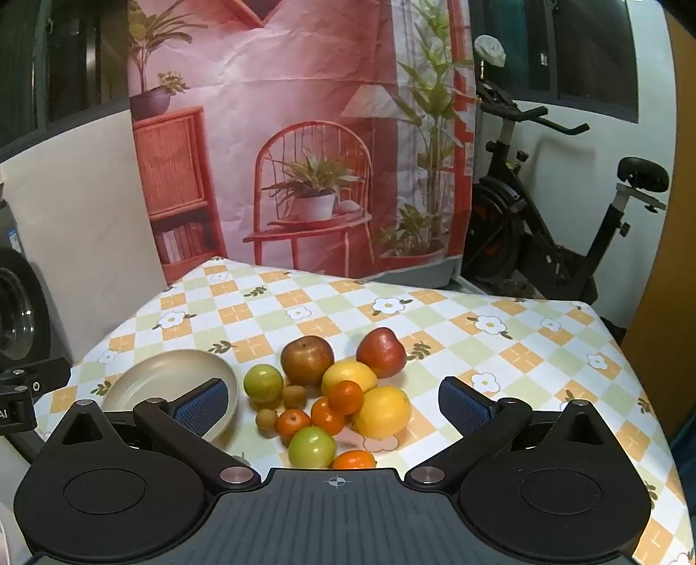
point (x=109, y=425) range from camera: 6.5 cm.
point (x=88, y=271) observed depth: 104.6 cm.
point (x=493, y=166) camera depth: 121.3 cm.
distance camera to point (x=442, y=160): 114.9 cm.
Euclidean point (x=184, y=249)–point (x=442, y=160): 100.4 cm.
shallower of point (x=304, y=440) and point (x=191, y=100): Point (x=304, y=440).
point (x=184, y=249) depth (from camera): 91.5 cm.
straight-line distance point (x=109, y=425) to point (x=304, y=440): 24.7 cm.
